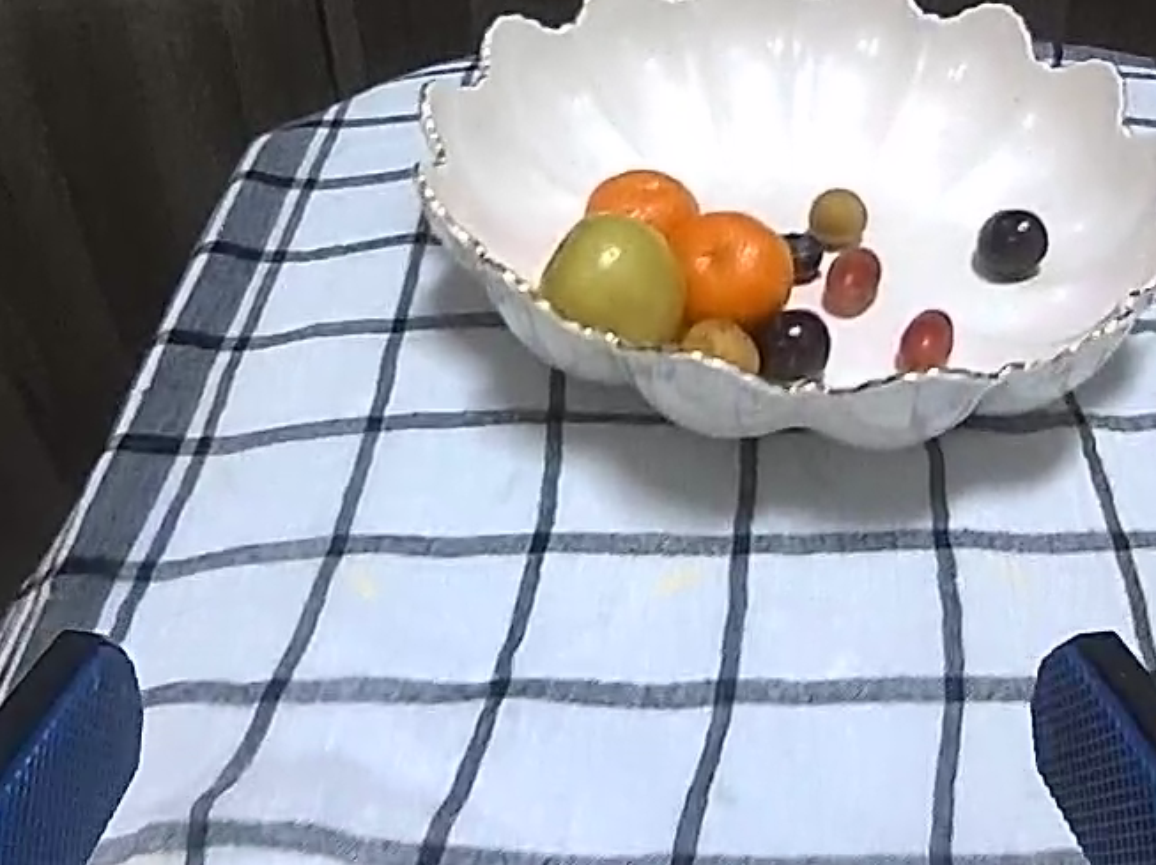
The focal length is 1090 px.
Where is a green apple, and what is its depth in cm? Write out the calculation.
Location: (613, 280)
Opposite edges: (553, 253), (684, 297)
Size in pixels = sqrt((684 - 553)**2 + (297 - 253)**2) = 138 px
Real size ~ 4.3 cm
Depth = focal length * real size / size in pixels = 1090 * 4.3 / 138 = 34.0 cm
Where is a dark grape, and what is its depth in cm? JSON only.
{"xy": [1008, 244], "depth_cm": 38.5}
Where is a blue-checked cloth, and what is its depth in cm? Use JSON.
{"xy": [601, 722], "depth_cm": 27.0}
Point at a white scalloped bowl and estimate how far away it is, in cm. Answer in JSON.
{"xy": [778, 85], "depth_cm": 48.0}
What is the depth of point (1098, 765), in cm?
9.0
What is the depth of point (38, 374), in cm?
61.1
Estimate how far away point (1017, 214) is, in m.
0.385
